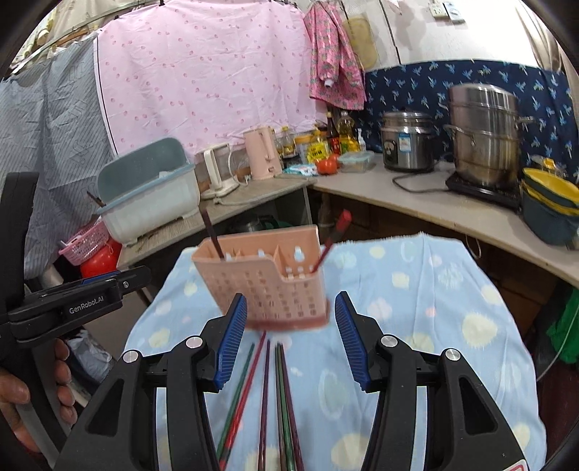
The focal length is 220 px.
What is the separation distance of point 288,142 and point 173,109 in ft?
2.114

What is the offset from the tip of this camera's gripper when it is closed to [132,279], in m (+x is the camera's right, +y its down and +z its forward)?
(-0.134, -0.007, 0.023)

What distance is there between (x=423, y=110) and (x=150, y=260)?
4.470 feet

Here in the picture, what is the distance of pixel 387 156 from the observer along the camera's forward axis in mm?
850

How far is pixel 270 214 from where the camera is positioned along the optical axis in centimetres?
103.8

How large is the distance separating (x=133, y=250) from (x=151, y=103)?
0.650 m

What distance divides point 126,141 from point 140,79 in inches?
11.77

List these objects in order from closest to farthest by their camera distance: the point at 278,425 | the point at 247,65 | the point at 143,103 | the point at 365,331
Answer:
1. the point at 365,331
2. the point at 278,425
3. the point at 143,103
4. the point at 247,65

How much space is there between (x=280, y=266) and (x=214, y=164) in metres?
0.697

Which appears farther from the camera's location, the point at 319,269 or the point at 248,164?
the point at 248,164

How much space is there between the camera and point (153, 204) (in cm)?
66.7

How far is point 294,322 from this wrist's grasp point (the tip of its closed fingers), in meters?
0.226

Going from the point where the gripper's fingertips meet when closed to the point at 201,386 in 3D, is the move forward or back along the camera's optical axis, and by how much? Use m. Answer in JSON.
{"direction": "back", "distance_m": 0.066}

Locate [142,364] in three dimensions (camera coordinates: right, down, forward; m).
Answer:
(-0.055, 0.045, 0.061)

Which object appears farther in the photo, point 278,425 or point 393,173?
point 393,173

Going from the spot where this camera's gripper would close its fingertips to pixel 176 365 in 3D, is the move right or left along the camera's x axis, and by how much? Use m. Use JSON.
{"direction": "left", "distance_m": 0.041}

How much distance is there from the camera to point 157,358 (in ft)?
0.226

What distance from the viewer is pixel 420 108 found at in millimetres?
831

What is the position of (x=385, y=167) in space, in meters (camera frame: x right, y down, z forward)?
(0.435, -0.353, 0.931)

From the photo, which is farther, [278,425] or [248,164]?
[248,164]

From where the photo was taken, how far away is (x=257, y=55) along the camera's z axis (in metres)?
0.877

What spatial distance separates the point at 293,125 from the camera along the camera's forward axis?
117.9 centimetres

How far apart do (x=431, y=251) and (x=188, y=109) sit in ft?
3.488

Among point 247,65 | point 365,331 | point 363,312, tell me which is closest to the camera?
point 365,331

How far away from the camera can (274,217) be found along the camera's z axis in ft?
3.532

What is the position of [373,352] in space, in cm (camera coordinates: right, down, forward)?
(3.1, 4.1, 7.4)

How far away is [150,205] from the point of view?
0.659 metres
